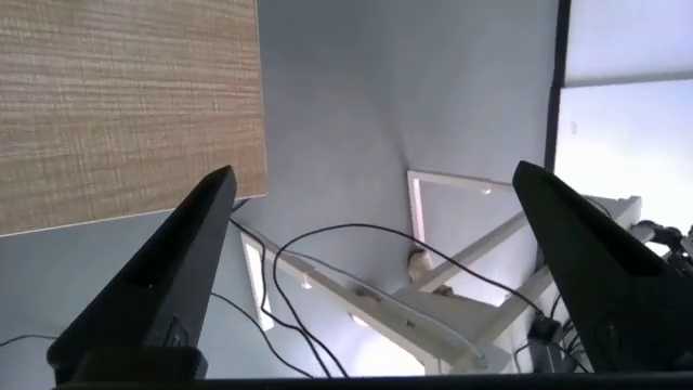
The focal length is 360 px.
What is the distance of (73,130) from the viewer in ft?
0.632

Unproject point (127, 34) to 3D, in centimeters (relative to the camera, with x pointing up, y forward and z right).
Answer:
(9.0, 19.9, -12.3)

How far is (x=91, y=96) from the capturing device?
7.67 inches

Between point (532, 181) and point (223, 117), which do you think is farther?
point (223, 117)

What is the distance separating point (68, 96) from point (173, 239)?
0.526 feet

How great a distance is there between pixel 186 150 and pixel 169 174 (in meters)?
0.019

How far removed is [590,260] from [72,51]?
245mm

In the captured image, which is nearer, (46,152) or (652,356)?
(652,356)

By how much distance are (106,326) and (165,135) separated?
0.594ft

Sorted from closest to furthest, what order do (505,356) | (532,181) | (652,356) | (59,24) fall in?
(652,356)
(532,181)
(59,24)
(505,356)

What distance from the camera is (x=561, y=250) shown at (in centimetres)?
9.7

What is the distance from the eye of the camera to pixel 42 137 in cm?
18.5

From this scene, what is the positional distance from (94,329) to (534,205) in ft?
0.386

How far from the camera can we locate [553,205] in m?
0.101

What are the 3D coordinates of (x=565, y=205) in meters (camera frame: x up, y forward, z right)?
(-0.003, 0.095, 0.060)

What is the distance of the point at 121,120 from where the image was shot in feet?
0.676

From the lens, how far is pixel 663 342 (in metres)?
0.064

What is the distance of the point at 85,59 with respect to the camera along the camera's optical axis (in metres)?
0.190

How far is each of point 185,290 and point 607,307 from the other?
97 millimetres

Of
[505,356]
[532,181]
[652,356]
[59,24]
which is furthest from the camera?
[505,356]

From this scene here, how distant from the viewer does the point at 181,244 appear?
8.6 centimetres

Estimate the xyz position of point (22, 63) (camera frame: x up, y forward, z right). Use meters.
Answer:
(0.064, 0.175, -0.161)

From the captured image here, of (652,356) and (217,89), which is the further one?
(217,89)
